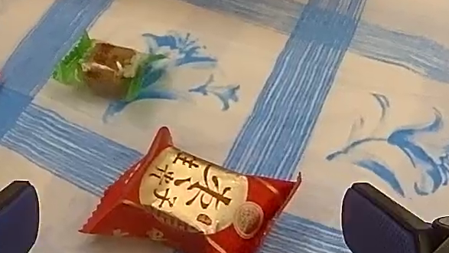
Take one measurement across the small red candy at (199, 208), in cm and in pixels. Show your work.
Physical span ≈ 5.5 cm
Edges: (125, 170), (261, 240)
Span in pixels = √((261 − 125)² + (240 − 170)²) = 153 px
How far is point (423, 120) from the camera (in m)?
0.23
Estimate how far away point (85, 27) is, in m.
0.29
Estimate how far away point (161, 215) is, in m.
0.18
